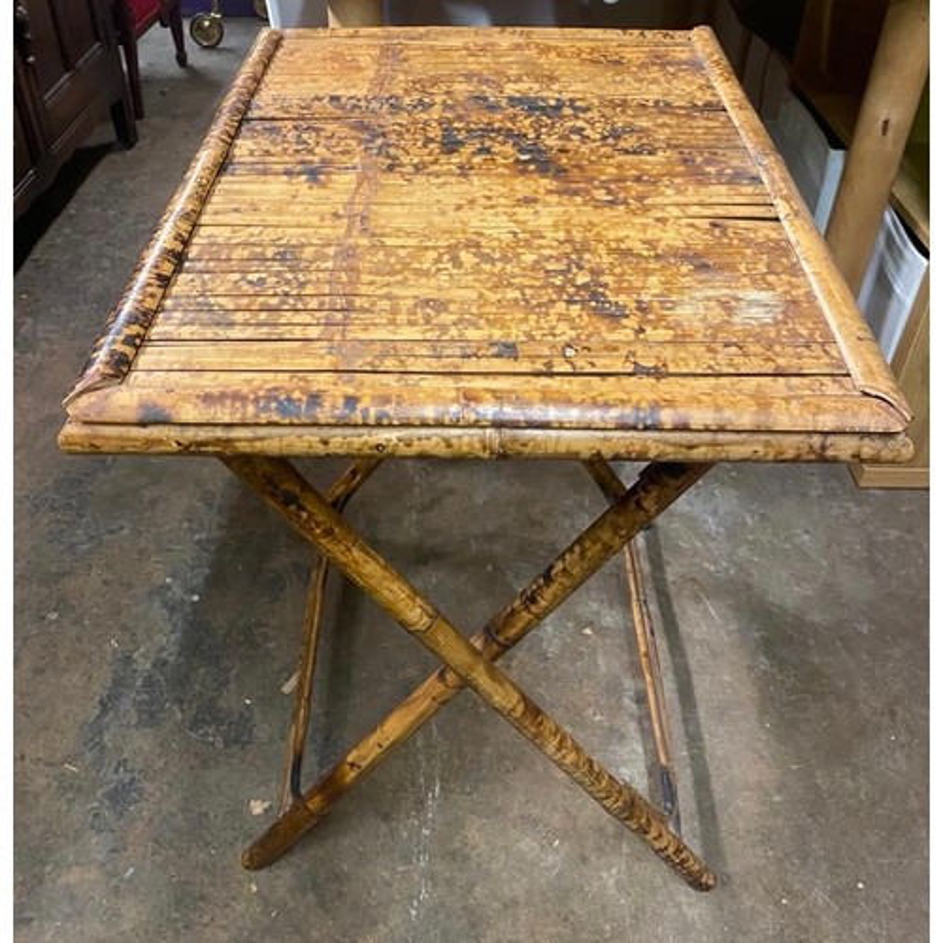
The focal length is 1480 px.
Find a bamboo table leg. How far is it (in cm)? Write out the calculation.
Position in the image: (459, 661)
Edges: (225, 461), (711, 887)
Apparent size = √((711 − 225)² + (887 − 461)²) = 646 px
True size ≈ 46.3 cm
Depth = focal length × true size ÷ apparent size = 1480 × 46.3 ÷ 646 = 106.1 cm
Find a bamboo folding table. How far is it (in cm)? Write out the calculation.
Position in the image: (483, 323)
Edges: (99, 346), (853, 308)
Apparent size = √((853 − 99)² + (346 − 308)²) = 755 px
True size ≈ 52.9 cm
Depth = focal length × true size ÷ apparent size = 1480 × 52.9 ÷ 755 = 103.7 cm
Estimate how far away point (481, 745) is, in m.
1.364
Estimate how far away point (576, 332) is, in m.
0.979
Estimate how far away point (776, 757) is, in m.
1.359
